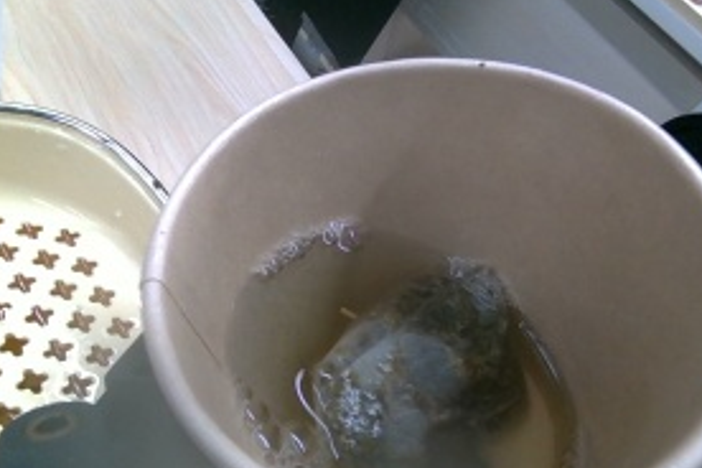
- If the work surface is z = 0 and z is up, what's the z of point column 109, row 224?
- 10.9 cm
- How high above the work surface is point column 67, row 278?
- 10.4 cm
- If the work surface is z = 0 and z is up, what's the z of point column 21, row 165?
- 11.6 cm
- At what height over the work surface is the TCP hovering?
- 18.7 cm
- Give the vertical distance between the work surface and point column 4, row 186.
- 10.9 cm
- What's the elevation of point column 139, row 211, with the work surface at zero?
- 12.1 cm
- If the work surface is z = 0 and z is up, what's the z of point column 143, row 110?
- 0.0 cm
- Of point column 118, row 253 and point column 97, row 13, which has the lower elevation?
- point column 97, row 13
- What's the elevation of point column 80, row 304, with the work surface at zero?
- 10.4 cm
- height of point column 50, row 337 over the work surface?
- 10.4 cm
